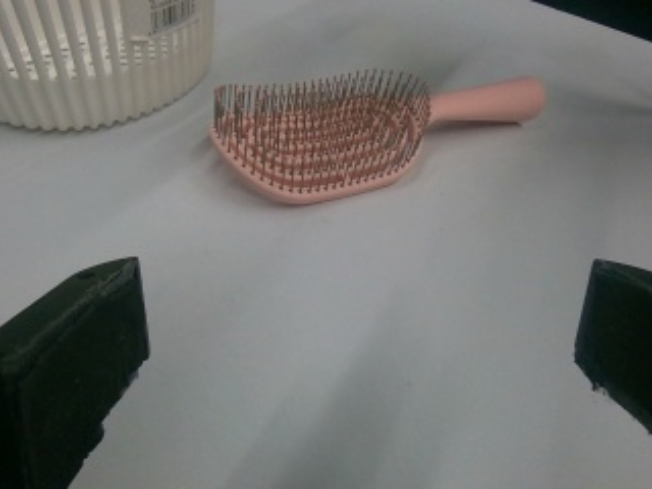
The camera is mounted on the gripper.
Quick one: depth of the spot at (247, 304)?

About 7.0 in from the camera.

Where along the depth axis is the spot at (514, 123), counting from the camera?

I'd say 12.3 in.

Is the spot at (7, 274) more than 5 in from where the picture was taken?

Yes

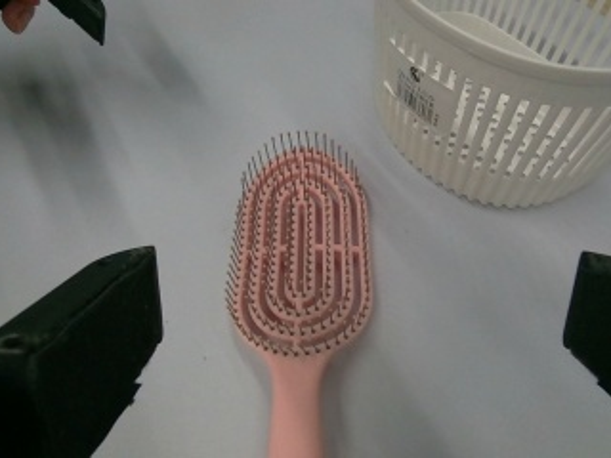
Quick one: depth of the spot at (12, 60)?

About 13.5 in from the camera.

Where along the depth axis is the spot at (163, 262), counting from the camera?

I'd say 9.2 in.

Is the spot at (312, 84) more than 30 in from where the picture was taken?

No

